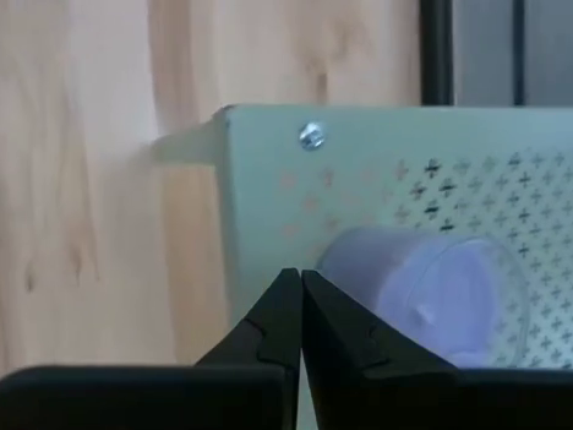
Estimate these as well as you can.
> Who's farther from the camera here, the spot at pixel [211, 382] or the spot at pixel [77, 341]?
The spot at pixel [77, 341]
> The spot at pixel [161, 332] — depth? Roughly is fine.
26 cm
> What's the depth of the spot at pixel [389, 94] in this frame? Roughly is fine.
34 cm
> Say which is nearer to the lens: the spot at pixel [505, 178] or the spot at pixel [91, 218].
The spot at pixel [505, 178]
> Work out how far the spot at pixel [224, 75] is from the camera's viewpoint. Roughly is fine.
27 cm
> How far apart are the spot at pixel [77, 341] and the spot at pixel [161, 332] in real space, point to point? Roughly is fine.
5 cm
